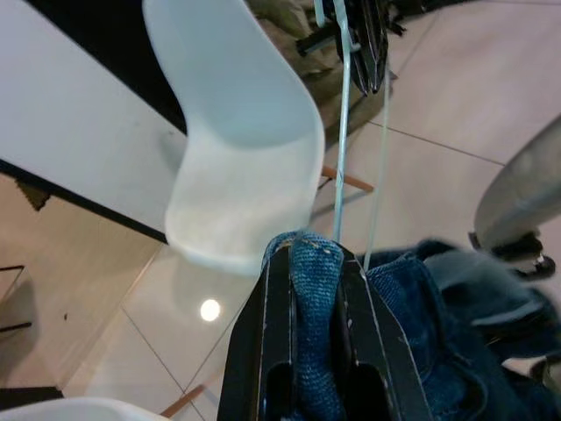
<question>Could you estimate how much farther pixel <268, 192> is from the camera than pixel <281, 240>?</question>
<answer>approximately 0.834 m</answer>
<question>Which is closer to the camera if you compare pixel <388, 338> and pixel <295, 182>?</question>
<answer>pixel <388, 338></answer>
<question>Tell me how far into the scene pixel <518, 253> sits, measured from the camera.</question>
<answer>approximately 0.598 m</answer>
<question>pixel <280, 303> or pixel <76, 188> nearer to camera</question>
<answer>pixel <280, 303></answer>
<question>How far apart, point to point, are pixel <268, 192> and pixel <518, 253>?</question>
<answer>approximately 0.564 m</answer>
